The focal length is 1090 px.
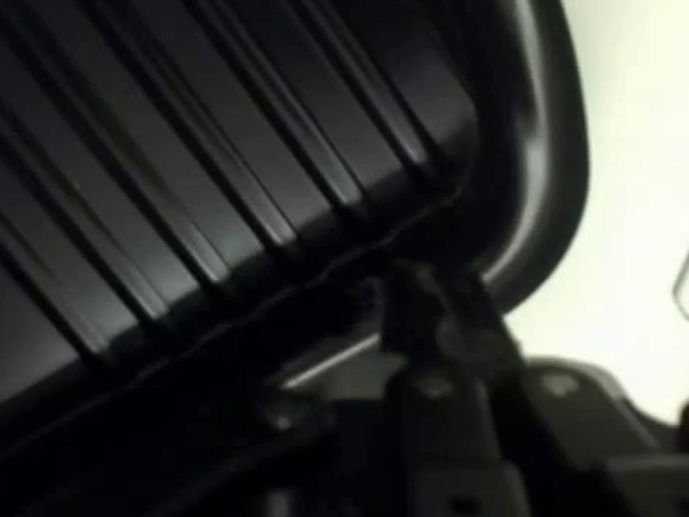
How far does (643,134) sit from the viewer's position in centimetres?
22.9

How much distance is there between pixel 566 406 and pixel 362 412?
24mm

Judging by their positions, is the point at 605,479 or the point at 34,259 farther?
the point at 34,259

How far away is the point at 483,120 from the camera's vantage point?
205mm

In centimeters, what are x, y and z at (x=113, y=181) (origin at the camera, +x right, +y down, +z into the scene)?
(-5.0, -1.7, 23.1)

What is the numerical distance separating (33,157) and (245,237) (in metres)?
0.049

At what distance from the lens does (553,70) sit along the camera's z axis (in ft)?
0.630

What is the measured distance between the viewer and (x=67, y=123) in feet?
0.742

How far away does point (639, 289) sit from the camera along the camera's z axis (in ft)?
0.807

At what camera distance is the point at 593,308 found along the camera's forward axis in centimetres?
24.8

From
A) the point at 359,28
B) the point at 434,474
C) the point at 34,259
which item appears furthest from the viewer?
the point at 34,259

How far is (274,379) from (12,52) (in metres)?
0.088

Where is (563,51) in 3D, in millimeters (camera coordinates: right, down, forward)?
(38, -36, 192)

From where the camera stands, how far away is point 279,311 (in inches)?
9.44

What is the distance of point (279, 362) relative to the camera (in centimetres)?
23.0

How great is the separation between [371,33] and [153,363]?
92 mm

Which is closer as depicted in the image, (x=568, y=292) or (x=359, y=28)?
(x=359, y=28)

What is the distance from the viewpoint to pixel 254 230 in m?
0.236

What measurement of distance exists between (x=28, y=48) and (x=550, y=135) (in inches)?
4.20

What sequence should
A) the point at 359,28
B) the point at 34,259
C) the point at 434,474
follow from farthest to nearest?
the point at 34,259
the point at 359,28
the point at 434,474

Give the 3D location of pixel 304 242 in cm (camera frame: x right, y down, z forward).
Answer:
(-0.9, -0.4, 23.7)

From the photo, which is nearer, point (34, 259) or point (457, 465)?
point (457, 465)

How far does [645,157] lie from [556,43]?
0.168 ft
